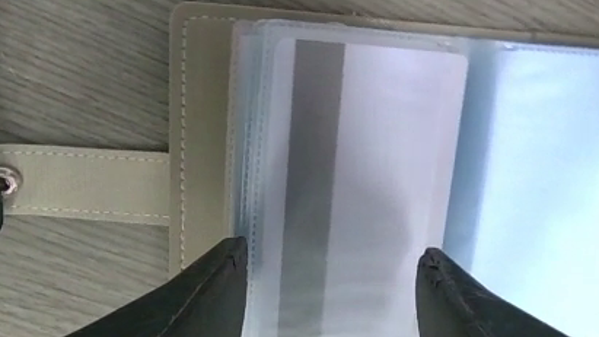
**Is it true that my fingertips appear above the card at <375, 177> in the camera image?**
no

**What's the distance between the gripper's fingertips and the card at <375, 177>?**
2.6cm

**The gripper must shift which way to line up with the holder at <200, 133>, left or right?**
left

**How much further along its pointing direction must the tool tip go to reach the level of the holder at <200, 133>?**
3.4cm

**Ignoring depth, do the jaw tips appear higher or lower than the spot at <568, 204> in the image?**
lower

